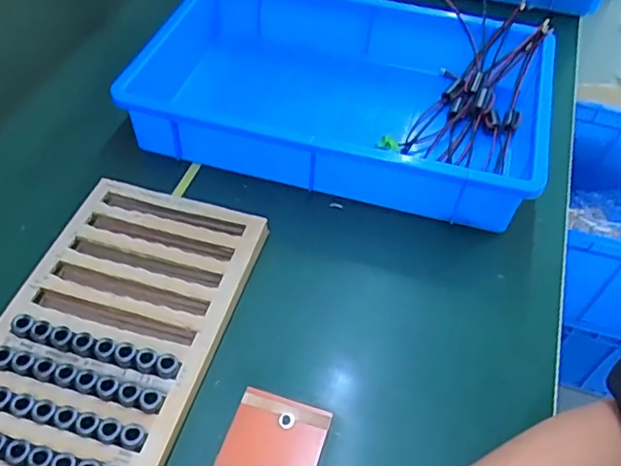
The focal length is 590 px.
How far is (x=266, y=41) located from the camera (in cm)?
74.1

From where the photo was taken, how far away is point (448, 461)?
17.94 inches

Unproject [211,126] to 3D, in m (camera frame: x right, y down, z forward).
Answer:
(-0.096, -0.101, 0.582)

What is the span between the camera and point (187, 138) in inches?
23.76

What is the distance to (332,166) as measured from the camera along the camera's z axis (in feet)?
1.892

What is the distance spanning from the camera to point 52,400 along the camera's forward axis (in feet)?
1.410

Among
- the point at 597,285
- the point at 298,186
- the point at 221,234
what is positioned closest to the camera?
the point at 221,234

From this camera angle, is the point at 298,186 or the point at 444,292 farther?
the point at 298,186

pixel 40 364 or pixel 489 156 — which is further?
pixel 489 156

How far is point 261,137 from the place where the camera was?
0.573 m

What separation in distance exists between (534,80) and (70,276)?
57.8 centimetres

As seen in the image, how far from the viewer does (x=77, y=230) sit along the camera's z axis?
0.539 m

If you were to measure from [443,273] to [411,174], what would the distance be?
3.94 inches

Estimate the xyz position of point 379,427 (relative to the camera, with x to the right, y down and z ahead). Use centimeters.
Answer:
(5.5, 15.6, 46.6)

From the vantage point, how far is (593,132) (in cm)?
122.2

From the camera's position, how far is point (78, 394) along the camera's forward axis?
436 millimetres

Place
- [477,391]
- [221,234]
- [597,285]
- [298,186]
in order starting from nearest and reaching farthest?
[477,391], [221,234], [298,186], [597,285]

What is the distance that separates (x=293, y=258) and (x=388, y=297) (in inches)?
3.80

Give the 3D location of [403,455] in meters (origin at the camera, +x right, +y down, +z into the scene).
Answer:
(0.073, 0.175, 0.455)

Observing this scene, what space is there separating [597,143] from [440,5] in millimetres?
707

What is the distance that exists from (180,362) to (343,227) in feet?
0.725

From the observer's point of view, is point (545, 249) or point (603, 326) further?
point (603, 326)

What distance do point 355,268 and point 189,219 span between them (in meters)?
0.165
